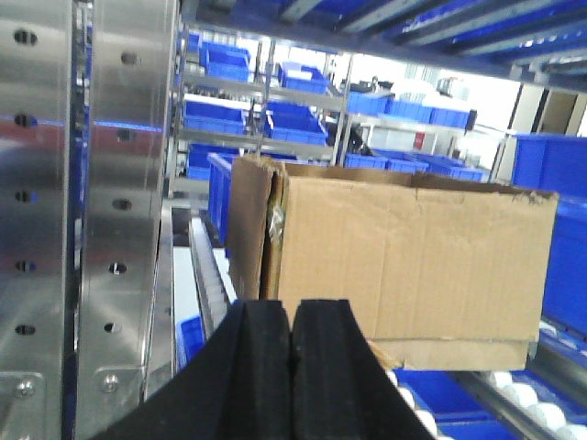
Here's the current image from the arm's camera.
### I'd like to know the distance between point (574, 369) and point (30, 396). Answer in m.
Roughly 0.548 metres

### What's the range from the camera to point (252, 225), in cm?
Roughly 50.7 centimetres

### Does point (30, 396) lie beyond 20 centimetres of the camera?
Yes

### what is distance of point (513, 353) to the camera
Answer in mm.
Roughly 531 millimetres

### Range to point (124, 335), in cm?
Roughly 34.1 centimetres

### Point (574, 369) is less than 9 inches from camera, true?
No

